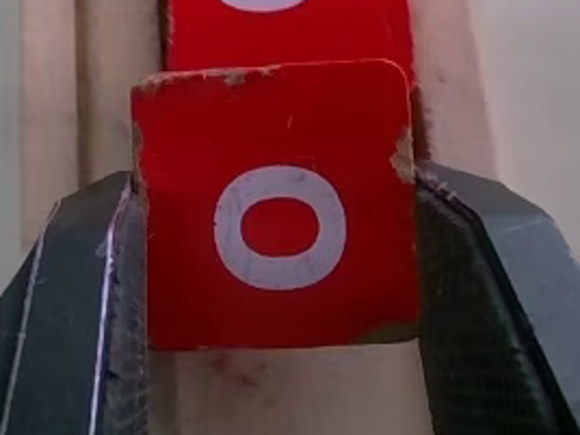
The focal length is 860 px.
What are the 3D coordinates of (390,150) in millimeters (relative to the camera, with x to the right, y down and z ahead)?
(11, -8, 96)

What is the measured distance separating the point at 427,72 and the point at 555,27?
0.02 m

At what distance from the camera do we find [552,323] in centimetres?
6.9

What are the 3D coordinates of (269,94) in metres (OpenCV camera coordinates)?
(-0.002, -0.014, 0.095)

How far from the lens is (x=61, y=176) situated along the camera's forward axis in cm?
10.4

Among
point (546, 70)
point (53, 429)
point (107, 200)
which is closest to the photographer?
point (53, 429)

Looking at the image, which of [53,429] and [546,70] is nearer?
[53,429]

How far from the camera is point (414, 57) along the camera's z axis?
0.11 meters

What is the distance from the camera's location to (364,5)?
10.9 cm

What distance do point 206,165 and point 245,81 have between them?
10mm

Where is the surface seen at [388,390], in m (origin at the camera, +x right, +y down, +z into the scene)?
(0.011, 0.020, 0.103)

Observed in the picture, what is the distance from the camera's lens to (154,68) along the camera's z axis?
10.7cm

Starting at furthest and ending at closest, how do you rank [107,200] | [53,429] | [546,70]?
[546,70]
[107,200]
[53,429]

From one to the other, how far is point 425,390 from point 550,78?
4.5cm

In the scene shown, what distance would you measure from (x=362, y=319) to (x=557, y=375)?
30 mm

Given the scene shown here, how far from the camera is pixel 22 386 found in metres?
0.06

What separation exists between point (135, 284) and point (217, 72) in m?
0.03

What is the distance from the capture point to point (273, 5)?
4.23 inches

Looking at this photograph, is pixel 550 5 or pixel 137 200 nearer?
pixel 137 200

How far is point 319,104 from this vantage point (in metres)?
0.10

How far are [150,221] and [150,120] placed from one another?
0.037 ft

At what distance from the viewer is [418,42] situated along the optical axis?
0.366 ft

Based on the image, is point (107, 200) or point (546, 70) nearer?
point (107, 200)
